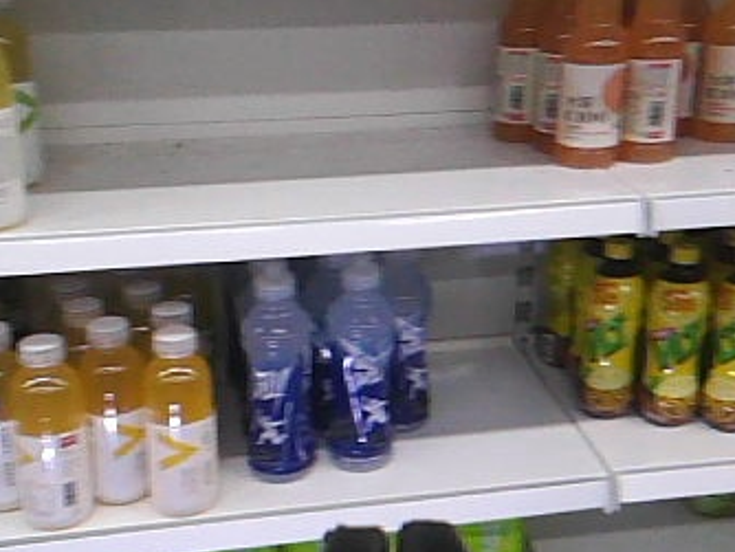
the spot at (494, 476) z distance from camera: 1137 mm
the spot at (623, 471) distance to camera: 1138 mm
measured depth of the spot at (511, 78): 1203 mm
